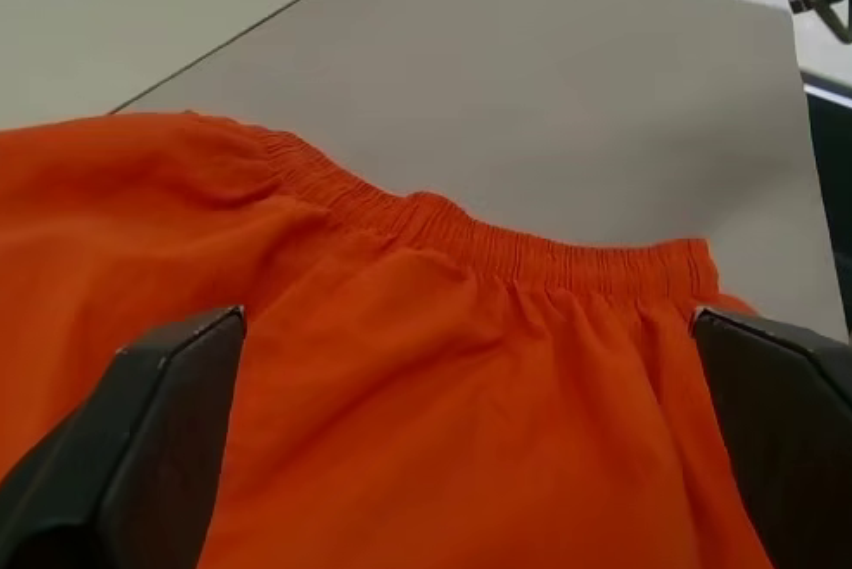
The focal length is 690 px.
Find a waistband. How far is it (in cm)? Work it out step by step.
Location: (676, 268)
Opposite edges: (276, 176), (718, 290)
Size in the image = sqrt((718 - 276)^2 + (290 - 176)^2) = 456 px
Real size: about 19.3 cm
Distance = focal length * real size / size in the image = 690 * 19.3 / 456 = 29.2 cm
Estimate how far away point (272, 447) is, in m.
0.205
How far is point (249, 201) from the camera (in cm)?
30.1
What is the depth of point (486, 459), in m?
0.212
